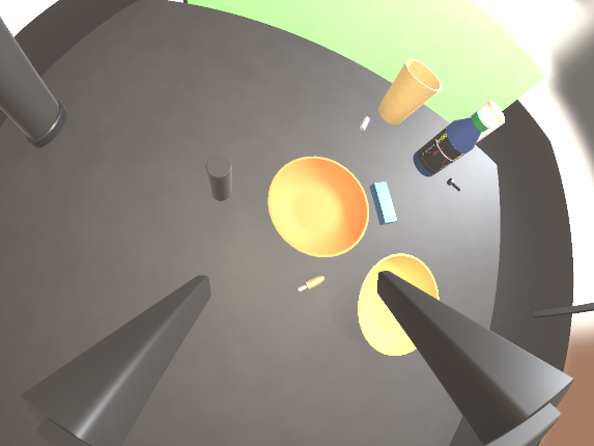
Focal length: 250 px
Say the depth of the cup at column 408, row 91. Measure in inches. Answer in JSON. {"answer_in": 12.6}
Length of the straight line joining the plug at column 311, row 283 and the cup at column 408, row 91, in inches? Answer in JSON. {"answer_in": 12.6}
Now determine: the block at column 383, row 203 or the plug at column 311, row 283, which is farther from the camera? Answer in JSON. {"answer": "block"}
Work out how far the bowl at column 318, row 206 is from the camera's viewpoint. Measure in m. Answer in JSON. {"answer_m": 0.316}
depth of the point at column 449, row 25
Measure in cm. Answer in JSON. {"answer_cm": 38.7}
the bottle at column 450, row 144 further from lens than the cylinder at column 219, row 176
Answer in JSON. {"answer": true}
